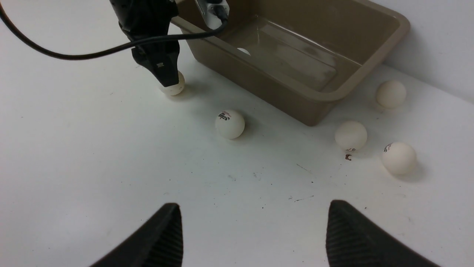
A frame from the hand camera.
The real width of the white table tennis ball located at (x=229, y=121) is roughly 3.8 centimetres.
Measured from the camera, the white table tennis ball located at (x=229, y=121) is 43.5 centimetres away.
